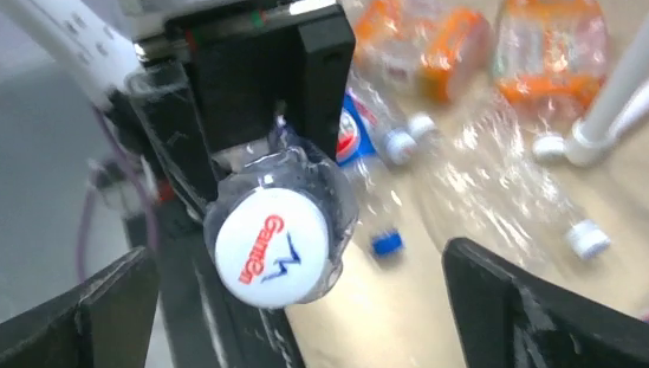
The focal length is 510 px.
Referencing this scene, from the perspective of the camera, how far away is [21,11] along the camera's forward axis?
290mm

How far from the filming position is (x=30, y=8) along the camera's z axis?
0.288 meters

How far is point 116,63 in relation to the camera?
30.4 centimetres

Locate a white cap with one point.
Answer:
[271, 249]

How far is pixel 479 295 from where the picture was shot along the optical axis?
4.30 inches

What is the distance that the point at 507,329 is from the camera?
96 mm

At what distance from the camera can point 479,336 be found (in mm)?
110

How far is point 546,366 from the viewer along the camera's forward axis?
3.25 inches
